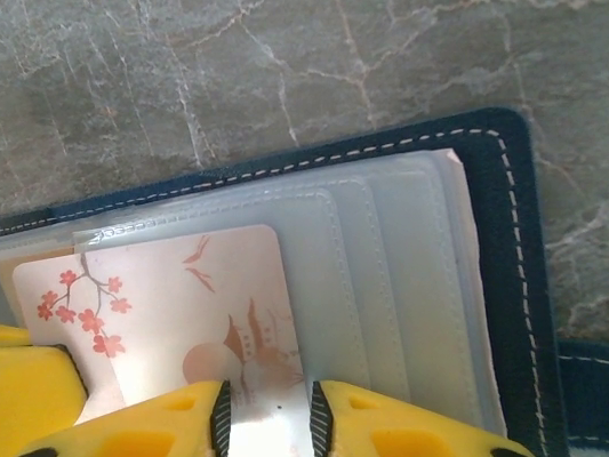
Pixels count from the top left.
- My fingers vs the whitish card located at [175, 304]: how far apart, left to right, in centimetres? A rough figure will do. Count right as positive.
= -2
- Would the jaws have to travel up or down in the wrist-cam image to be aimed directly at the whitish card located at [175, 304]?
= up
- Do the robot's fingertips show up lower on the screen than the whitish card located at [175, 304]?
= yes
